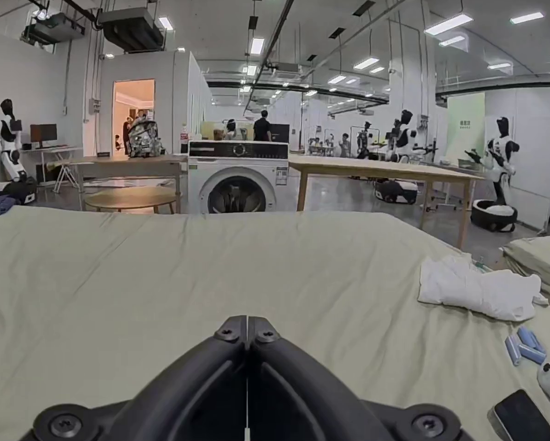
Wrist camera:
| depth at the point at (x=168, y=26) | 6.49 meters |
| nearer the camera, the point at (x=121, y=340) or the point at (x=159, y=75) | the point at (x=121, y=340) |
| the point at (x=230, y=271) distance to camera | 0.57 meters |
